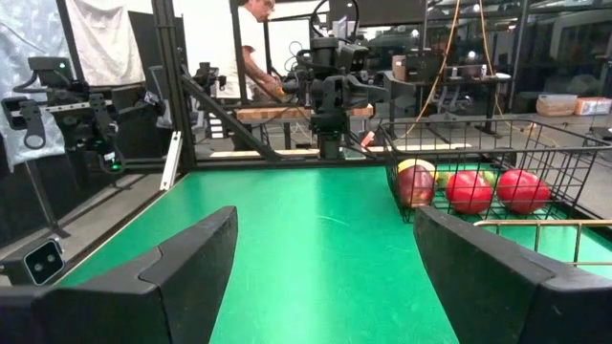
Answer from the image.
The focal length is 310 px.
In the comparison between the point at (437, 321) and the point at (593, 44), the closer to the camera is the point at (437, 321).
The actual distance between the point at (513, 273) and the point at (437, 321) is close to 0.283 m.
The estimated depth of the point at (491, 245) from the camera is 0.075 m.
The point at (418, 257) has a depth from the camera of 0.399 m.
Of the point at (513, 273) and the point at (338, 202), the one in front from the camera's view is the point at (513, 273).
